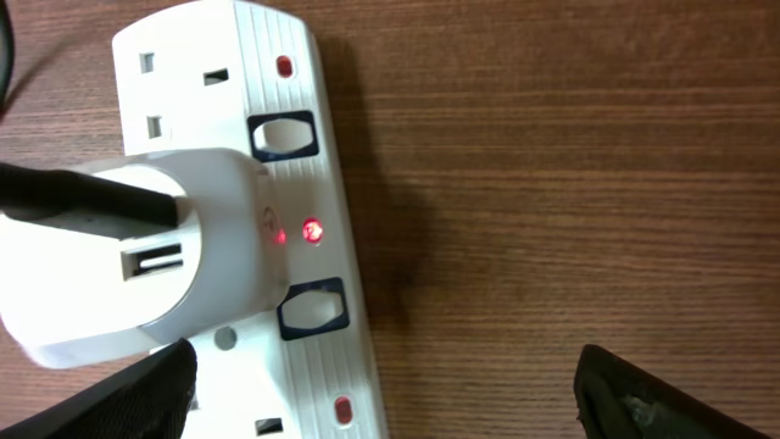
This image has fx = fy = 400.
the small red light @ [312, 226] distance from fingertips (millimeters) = 47
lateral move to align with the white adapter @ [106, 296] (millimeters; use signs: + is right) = -62
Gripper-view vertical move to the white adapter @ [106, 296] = up
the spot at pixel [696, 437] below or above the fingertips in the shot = below
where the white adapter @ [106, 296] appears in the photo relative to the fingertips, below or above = above
